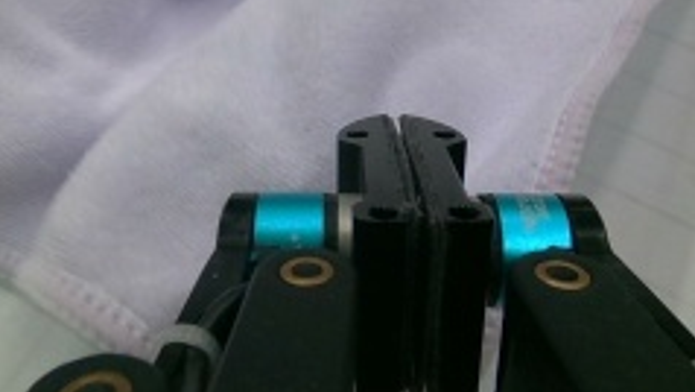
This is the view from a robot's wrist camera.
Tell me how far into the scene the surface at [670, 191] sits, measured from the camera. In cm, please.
It's 17.3 cm away.
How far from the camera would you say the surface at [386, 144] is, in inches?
Close to 4.1 in.
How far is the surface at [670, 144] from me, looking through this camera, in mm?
Close to 179 mm.
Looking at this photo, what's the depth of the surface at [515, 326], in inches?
Maybe 2.9 in.
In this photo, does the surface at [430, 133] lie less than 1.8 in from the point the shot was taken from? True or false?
false
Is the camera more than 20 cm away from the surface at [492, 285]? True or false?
false
